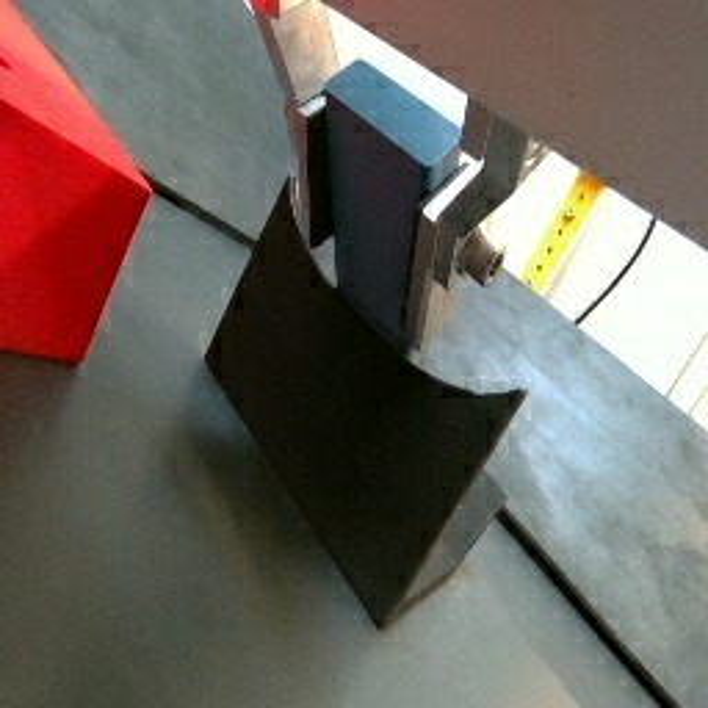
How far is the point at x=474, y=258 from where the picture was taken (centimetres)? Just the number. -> 10.9
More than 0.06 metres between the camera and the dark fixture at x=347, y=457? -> Yes
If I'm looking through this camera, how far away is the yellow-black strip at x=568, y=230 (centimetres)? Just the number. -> 52.4
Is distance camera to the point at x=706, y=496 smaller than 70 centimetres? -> Yes
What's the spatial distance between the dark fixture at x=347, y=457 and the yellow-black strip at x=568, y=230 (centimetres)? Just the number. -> 47.6
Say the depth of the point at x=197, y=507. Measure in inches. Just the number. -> 5.0
